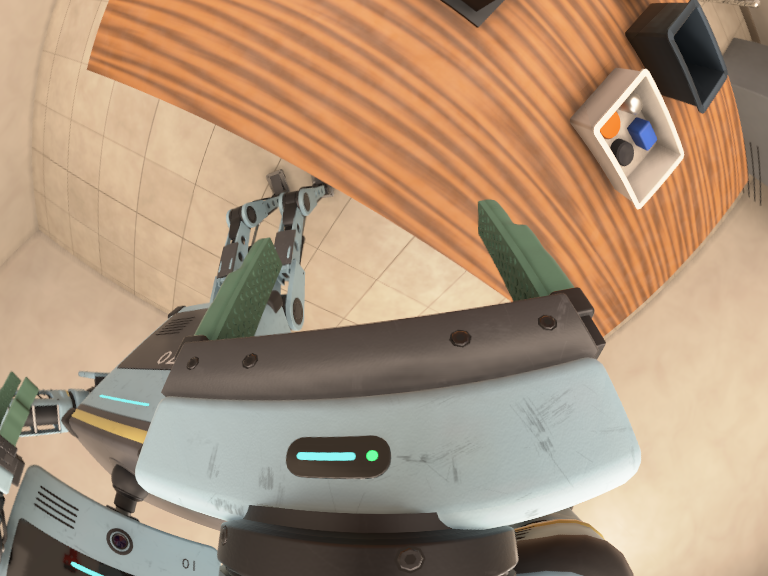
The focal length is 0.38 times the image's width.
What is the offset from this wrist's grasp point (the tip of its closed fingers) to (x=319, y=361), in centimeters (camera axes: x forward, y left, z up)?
(-8.8, 0.9, -4.5)

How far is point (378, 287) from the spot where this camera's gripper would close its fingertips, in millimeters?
1621

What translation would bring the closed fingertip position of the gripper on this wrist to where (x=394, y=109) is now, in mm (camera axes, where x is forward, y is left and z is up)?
(274, -23, 270)

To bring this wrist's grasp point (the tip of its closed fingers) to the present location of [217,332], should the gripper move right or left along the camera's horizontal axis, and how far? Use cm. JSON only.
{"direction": "left", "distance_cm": 5.7}

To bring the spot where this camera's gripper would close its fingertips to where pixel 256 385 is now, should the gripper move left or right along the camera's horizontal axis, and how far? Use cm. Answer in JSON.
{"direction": "left", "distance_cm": 2.3}

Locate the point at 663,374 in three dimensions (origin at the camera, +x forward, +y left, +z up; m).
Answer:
(1.551, -2.338, -0.724)

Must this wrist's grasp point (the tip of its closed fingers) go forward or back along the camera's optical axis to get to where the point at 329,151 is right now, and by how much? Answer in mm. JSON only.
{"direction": "forward", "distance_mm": 320}

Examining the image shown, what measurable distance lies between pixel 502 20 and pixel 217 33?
0.482 metres

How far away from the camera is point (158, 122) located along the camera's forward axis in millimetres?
1025

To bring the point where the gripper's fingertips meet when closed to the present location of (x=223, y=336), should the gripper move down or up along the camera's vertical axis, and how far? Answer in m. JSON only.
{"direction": "down", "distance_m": 0.047}

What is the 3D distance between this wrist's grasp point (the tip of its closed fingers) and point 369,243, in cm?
143.7

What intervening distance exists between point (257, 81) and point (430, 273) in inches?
56.78

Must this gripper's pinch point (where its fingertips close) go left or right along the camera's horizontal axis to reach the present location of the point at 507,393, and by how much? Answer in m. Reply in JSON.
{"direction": "right", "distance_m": 0.028}

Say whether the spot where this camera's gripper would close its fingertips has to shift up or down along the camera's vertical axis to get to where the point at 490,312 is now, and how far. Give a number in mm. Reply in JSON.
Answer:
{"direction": "down", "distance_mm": 35}

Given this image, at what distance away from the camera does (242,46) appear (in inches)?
12.94

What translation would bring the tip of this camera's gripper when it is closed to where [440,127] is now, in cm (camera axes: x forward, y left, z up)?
(29.3, -10.3, 24.8)

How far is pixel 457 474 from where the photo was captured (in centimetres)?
3.8

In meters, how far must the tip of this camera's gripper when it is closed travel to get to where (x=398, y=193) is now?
0.406

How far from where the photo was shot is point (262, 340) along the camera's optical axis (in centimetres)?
7.0

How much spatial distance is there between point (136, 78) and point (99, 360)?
2046mm
